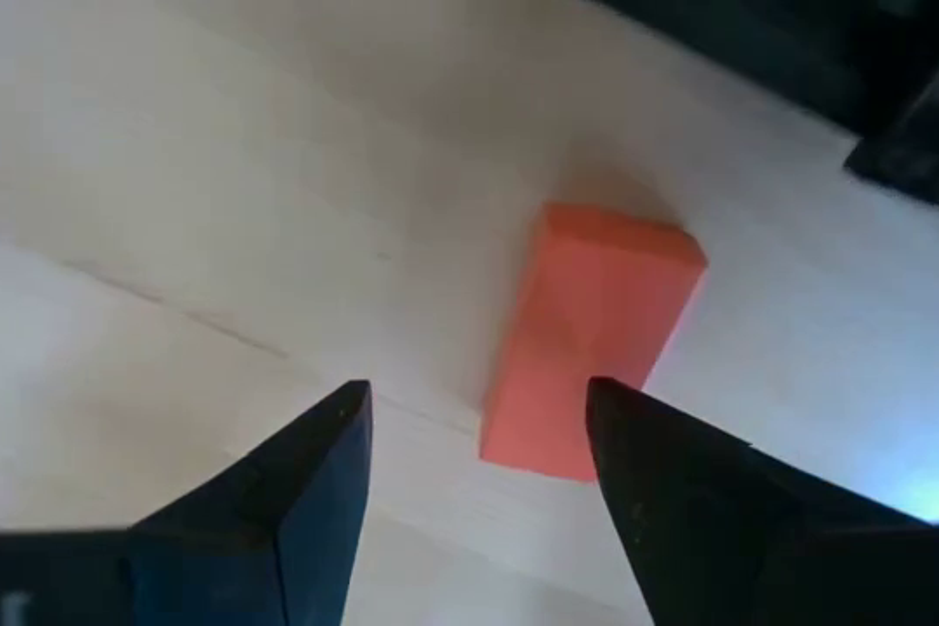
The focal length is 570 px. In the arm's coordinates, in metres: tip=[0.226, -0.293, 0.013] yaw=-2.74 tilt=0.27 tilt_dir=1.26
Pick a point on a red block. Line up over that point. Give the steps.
Red block: pixel (588, 339)
Where the gripper would land: (490, 361)
Offset right in the picture ~ 0.018 m
Offset up in the picture ~ 0.013 m
Picture right, in the arm's axes = (cos(yaw), sin(yaw)) = (cos(-2.74), sin(-2.74)) = (-0.920, -0.391)
Picture up, in the arm's axes = (-sin(yaw), cos(yaw)) = (0.391, -0.920)
Move = offset right * picture right + offset up * picture up = 0.018 * (-0.920, -0.391) + 0.013 * (0.391, -0.920) = (-0.011, -0.019) m
New position = tip + move = (0.226, -0.293) + (-0.011, -0.019) = (0.215, -0.312) m
Distance to move = sqrt((-0.011)**2 + (-0.019)**2) = 0.022 m
Lined up before the move (within 0.02 m)? 0.022 >= 0.02, so no
